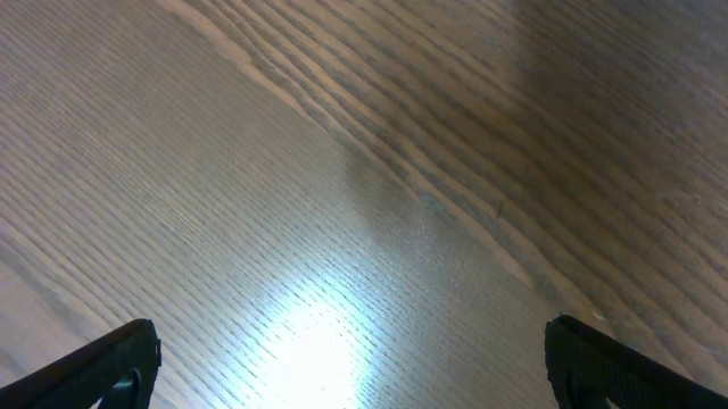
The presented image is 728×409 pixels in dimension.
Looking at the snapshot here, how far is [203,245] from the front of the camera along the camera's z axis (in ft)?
0.719

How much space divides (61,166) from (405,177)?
0.213m

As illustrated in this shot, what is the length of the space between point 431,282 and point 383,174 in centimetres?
6.6

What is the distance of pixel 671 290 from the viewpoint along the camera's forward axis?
19.2 cm

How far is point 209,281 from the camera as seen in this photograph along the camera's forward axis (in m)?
0.219

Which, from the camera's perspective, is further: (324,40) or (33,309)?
(33,309)

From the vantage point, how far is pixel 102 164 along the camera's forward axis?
225mm

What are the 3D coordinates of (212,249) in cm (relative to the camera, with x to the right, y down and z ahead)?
(-9.2, 2.6, 21.9)

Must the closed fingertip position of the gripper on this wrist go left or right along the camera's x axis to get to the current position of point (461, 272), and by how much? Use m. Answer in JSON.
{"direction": "right", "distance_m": 0.053}

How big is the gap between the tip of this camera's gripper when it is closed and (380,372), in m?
0.130

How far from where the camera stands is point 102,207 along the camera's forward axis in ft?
0.741

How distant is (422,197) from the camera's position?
0.671 feet

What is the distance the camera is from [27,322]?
0.234 meters

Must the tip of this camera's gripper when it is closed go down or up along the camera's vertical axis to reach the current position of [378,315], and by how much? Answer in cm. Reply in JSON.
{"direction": "down", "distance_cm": 2.9}

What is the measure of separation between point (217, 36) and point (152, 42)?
41 millimetres

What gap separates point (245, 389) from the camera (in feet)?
0.717

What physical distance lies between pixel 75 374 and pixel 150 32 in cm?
21.8

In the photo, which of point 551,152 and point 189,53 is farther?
point 189,53

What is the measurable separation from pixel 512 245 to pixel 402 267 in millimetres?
61

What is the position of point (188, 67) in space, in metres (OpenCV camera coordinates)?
(-0.106, -0.082, 0.218)

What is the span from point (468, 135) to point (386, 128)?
4.5 cm

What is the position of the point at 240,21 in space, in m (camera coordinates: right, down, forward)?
(-0.073, -0.107, 0.213)

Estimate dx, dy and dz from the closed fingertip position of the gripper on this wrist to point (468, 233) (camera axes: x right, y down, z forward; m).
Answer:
(0.057, -0.018, 0.107)

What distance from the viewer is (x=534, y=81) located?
0.197 metres

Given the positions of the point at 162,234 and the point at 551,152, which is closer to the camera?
the point at 551,152
